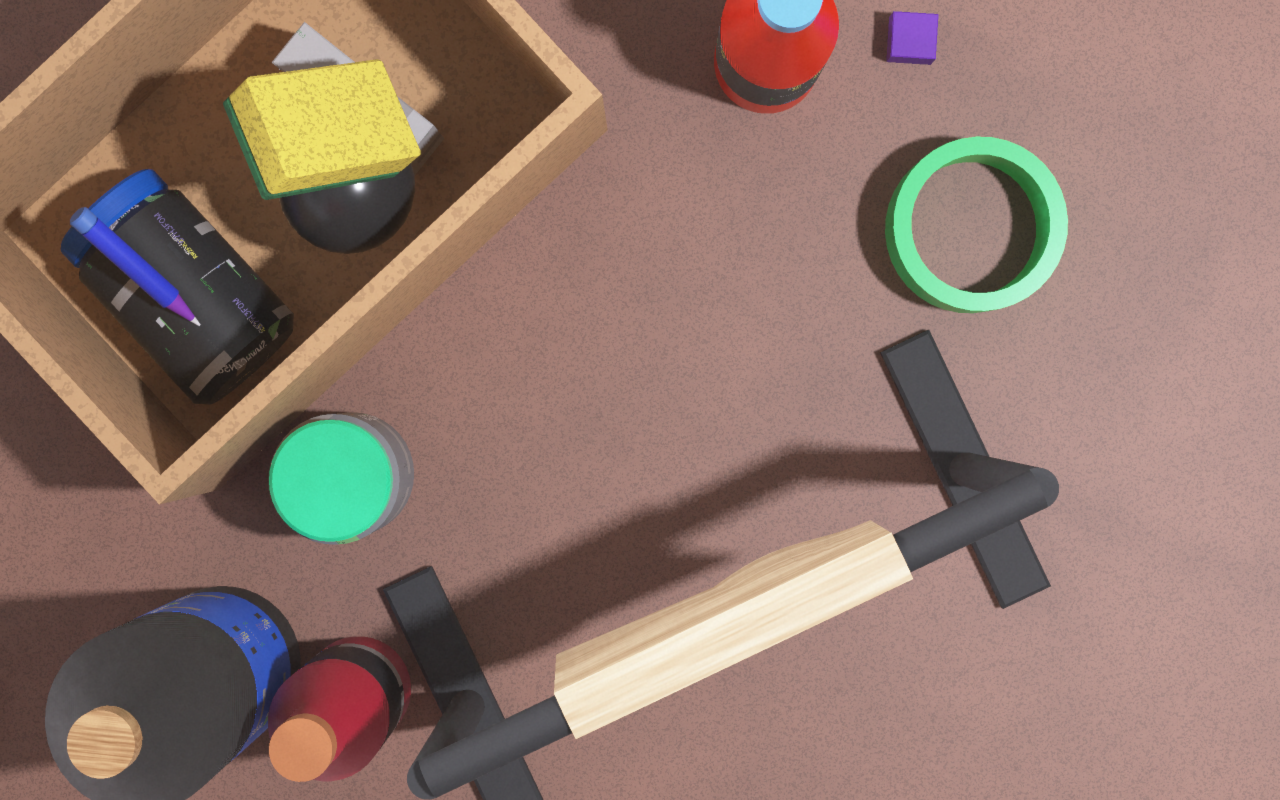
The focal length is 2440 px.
(1) Could you work out the distance between point 150,742 and the bottle at pixel 337,710? Tell me briefly.
Solution: Around 13 centimeters.
(2) Please report the distance between the lens and the jar at pixel 200,280. Answer in a sentence.
Solution: The jar at pixel 200,280 sits about 131 centimeters away.
(3) So how far is the sponge at pixel 321,128 from point 545,464? Answer in a sentence.
Solution: My estimate is 27 centimeters.
(4) What distance is the bottle at pixel 337,710 from the camera at? Tell me briefly.
Solution: Close to 121 centimeters.
(5) Depth to point 160,55, please. Tell me briefly.
Solution: Maybe 132 centimeters.
(6) What's the z-distance of the sponge at pixel 321,128 from the camera? Tell me briefly.
Solution: 120 centimeters, roughly.
(7) depth from camera for point 150,742
Answer in a sentence.
Solution: The camera is 110 centimeters from point 150,742.
